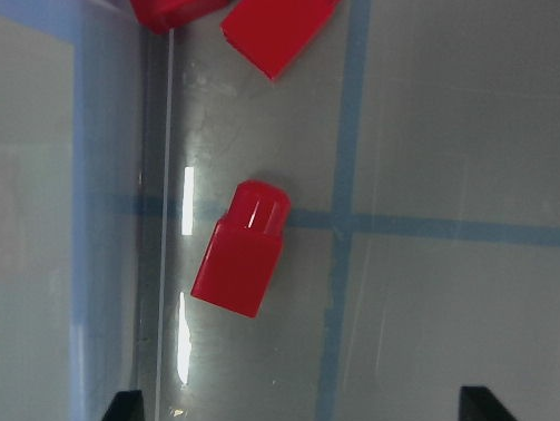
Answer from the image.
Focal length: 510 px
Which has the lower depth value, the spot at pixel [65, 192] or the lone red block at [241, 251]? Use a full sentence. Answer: When the spot at pixel [65, 192] and the lone red block at [241, 251] are compared by distance to the camera, the closer is the spot at pixel [65, 192].
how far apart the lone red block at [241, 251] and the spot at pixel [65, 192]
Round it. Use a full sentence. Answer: The spot at pixel [65, 192] lies at a distance from the lone red block at [241, 251] of about 8 centimetres.
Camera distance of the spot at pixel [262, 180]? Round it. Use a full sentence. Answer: Relative to the camera, the spot at pixel [262, 180] sits at a depth of 26 centimetres.
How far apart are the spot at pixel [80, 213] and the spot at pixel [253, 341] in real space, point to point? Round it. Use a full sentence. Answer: distance from the spot at pixel [80, 213] to the spot at pixel [253, 341] is roughly 12 centimetres
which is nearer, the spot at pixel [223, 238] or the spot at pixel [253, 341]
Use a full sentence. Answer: Comparing how far the spot at pixel [223, 238] and the spot at pixel [253, 341] are from the camera, the nearer is the spot at pixel [223, 238].
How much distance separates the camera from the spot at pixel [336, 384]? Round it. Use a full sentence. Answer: The range from the camera to the spot at pixel [336, 384] is 27 centimetres.
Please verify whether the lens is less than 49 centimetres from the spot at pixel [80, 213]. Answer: yep
